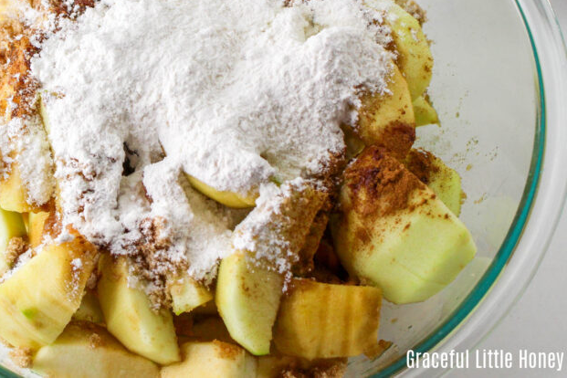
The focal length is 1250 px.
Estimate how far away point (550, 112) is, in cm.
47.5
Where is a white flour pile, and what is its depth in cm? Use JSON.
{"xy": [198, 91], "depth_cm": 44.5}
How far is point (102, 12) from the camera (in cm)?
46.5
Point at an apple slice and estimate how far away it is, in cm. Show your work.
Location: (397, 230)
Edge pixels: (348, 167), (442, 288)
Span in pixels = sqrt((442 - 348)^2 + (288 - 167)^2) = 153 px
True span ≈ 5.2 cm
Depth = focal length * true span / span in pixels = 1250 * 5.2 / 153 = 42.5 cm
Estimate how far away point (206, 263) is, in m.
0.42
